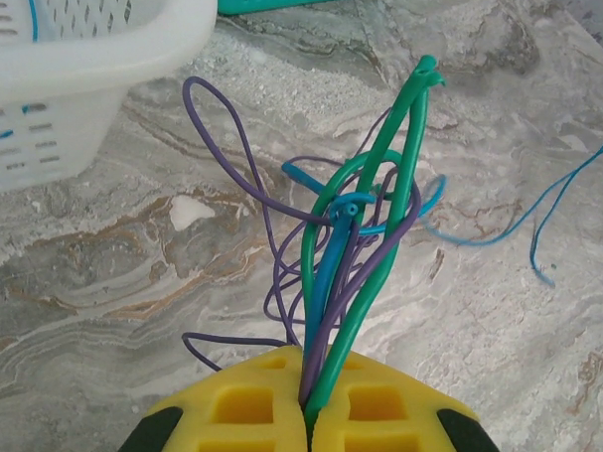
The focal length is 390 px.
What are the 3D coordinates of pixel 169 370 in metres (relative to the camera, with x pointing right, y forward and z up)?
(-0.054, 0.161, -0.059)

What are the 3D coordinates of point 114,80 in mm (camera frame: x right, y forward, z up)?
(-43, 89, 34)

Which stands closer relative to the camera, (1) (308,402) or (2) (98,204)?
(1) (308,402)

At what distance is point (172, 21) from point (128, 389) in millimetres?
133

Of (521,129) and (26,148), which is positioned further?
(521,129)

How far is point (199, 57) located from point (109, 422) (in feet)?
0.661

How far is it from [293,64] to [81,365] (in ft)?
0.715

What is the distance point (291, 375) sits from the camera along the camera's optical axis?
0.246 ft

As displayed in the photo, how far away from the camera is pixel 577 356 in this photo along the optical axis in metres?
0.246

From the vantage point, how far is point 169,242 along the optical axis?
18.3cm

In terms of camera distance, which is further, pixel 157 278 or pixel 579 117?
pixel 579 117

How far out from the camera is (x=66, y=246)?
0.166m

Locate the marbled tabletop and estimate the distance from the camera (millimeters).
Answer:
[99, 311], 160 millimeters

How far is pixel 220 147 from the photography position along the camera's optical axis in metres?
0.216

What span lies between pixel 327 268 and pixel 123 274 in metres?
0.129

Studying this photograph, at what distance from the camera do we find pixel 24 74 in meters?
0.079

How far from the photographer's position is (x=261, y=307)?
186 mm

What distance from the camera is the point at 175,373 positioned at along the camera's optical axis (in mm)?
161
